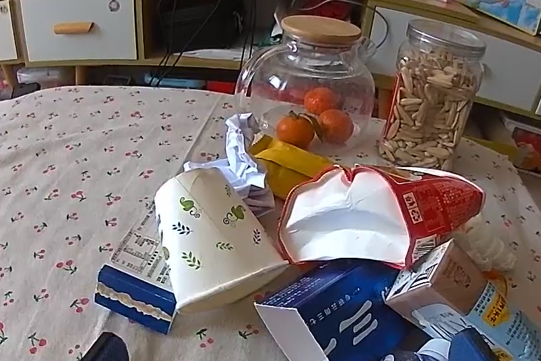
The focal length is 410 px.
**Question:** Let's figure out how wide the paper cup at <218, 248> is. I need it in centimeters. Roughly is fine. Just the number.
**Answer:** 6

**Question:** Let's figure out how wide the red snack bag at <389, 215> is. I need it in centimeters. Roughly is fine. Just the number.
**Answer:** 5

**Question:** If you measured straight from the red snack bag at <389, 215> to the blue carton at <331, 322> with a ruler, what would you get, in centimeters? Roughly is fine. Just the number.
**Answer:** 7

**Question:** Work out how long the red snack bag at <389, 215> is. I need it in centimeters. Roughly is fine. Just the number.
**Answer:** 12

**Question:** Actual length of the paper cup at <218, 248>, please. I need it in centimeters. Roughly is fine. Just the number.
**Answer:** 9

